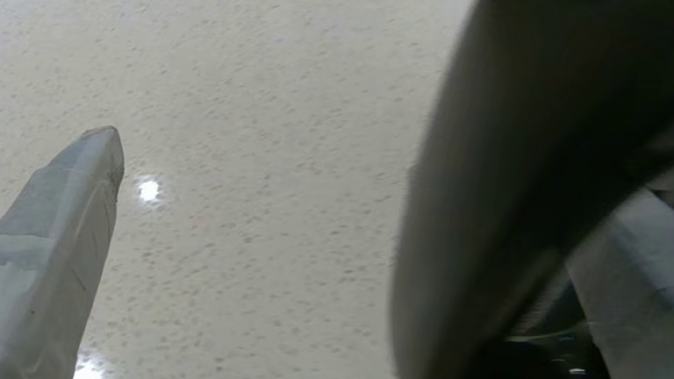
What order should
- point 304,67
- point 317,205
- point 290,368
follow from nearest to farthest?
point 290,368 < point 317,205 < point 304,67

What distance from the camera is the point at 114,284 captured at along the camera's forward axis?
0.30 metres

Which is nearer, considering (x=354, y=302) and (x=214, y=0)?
(x=354, y=302)

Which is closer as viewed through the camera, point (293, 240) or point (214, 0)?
point (293, 240)

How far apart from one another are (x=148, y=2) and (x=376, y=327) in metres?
0.35

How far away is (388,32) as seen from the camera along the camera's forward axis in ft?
1.41

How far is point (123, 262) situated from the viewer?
314 mm

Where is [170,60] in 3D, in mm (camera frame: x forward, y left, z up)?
(424, 128, 99)

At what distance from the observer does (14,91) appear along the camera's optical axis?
16.17 inches

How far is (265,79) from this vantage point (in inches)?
15.92

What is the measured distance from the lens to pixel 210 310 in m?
0.29

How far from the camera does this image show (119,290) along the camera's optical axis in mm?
302

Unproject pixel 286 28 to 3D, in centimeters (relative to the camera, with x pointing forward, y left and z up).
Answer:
(44.0, 4.0, 12.5)

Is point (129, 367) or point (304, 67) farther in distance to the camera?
point (304, 67)

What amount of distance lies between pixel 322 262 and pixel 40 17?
13.96 inches

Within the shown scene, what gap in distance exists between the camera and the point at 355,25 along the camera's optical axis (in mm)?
438

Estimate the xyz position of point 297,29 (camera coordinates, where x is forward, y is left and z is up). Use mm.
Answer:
(439, 31, 124)

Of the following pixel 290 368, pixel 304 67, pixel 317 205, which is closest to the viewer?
pixel 290 368

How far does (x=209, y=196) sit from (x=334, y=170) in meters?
0.08

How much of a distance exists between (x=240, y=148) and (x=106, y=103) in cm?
11.4

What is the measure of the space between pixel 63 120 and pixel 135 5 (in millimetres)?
142

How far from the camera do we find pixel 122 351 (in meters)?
0.28

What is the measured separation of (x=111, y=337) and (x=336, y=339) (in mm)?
115
